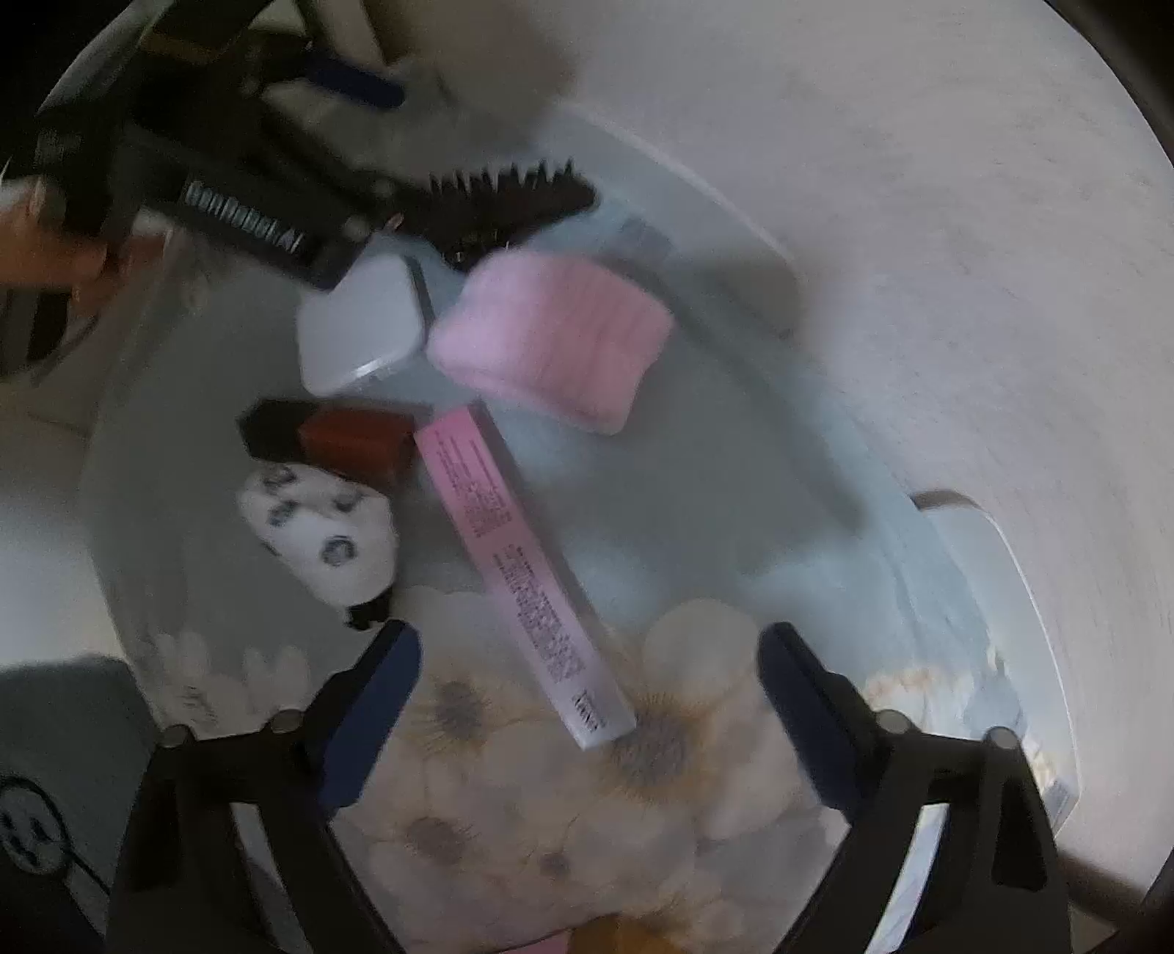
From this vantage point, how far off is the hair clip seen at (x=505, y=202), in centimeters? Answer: about 16.2 cm
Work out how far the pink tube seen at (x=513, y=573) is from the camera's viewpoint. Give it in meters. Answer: about 0.153 m
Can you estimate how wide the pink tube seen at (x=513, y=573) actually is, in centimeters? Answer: about 2.4 cm
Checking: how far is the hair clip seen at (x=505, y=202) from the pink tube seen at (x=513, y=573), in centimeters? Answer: about 15.4 cm
